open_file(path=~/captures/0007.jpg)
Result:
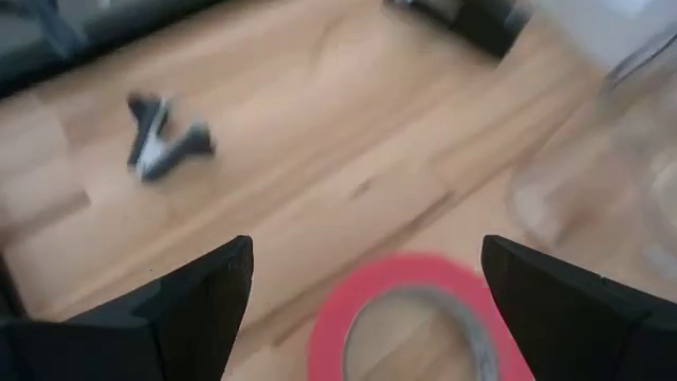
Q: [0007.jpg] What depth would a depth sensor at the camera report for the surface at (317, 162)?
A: 24 cm
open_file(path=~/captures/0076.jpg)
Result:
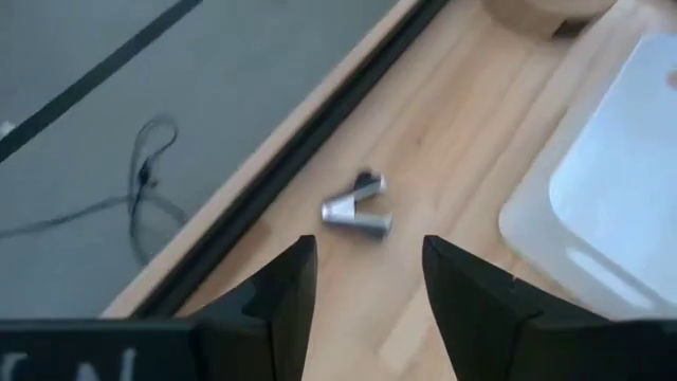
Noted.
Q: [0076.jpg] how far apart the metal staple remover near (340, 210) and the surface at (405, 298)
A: 9 cm
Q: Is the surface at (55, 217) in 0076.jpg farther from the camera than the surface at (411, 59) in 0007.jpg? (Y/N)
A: Y
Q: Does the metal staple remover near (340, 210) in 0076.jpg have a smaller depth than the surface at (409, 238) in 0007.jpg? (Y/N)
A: N
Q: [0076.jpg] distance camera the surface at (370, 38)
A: 33 cm
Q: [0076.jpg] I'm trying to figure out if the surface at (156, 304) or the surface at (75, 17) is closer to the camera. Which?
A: the surface at (156, 304)
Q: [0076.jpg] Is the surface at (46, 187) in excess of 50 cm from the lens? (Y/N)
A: Y
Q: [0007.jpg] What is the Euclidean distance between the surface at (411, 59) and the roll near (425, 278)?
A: 18 cm
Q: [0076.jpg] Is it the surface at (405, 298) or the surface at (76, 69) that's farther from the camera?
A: the surface at (76, 69)
